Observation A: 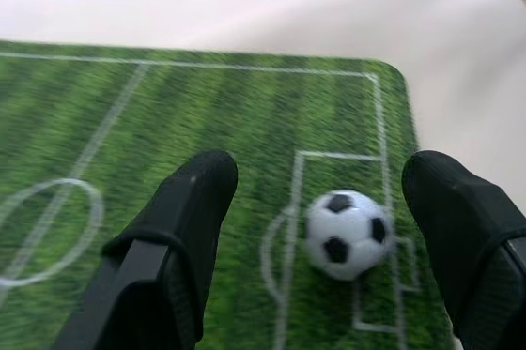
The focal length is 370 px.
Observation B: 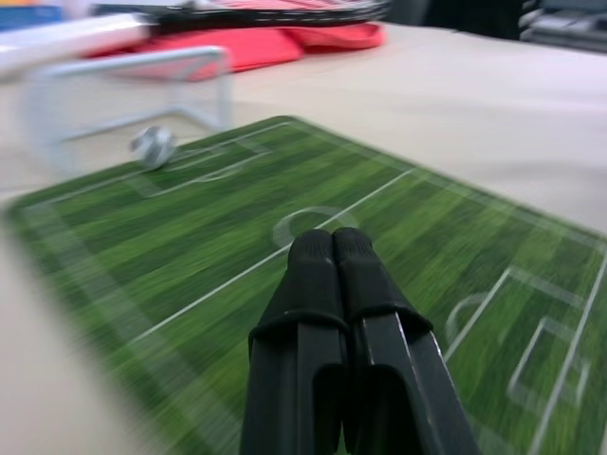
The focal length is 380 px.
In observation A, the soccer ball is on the right.
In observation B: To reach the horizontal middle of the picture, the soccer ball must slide right.
